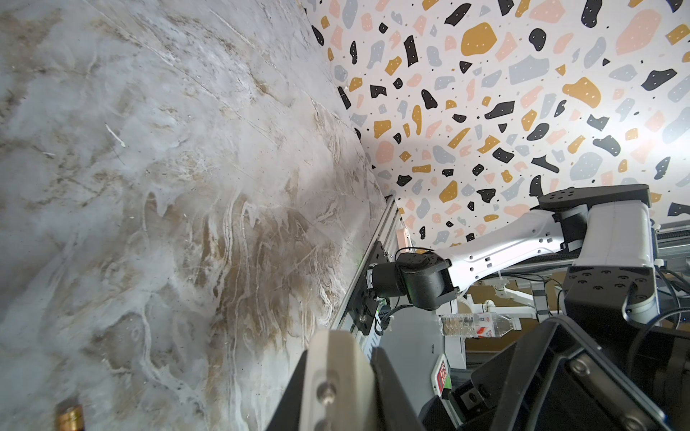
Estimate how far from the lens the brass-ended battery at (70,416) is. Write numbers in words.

Fifteen centimetres

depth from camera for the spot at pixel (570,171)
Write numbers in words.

Fifty-seven centimetres

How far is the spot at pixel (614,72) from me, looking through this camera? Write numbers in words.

Forty-seven centimetres

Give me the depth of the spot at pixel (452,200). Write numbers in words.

Sixty-eight centimetres

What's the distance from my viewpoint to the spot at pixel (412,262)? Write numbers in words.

Forty-one centimetres

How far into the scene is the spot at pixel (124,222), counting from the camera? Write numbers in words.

Nineteen centimetres

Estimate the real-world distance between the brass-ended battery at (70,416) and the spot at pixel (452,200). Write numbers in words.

Seventy-four centimetres

